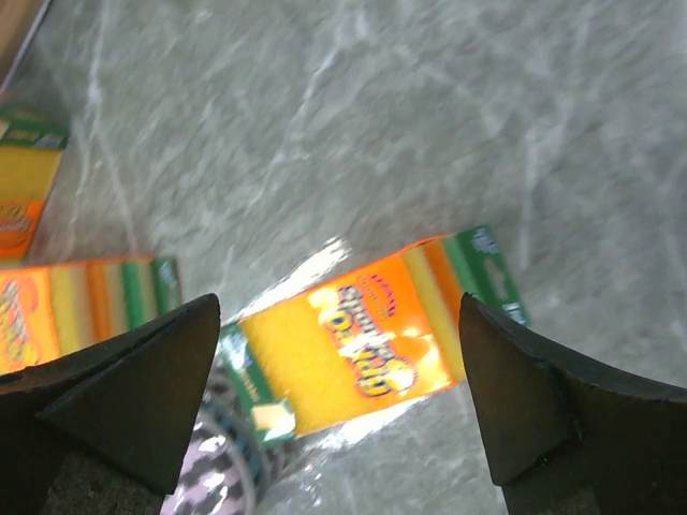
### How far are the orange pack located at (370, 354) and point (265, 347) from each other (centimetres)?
5.8 cm

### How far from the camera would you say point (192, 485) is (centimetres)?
25.6 cm

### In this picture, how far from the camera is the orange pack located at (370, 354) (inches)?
8.3 in

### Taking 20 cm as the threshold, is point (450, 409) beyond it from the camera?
Yes

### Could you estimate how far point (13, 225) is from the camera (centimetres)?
33.1 cm

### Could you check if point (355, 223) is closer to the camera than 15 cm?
No

